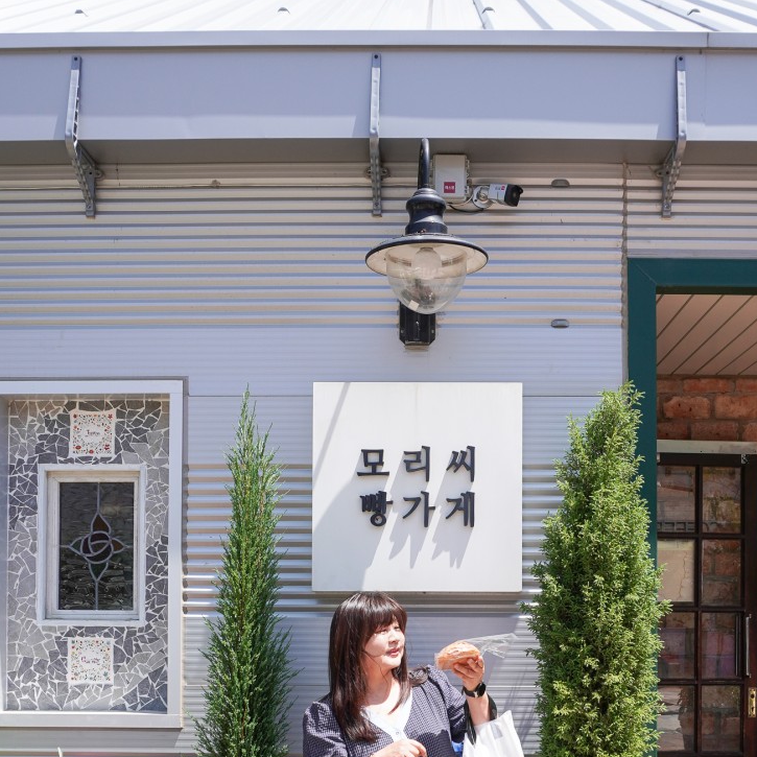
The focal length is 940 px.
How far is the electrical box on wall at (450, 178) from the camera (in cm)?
418.8
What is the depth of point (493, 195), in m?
4.19
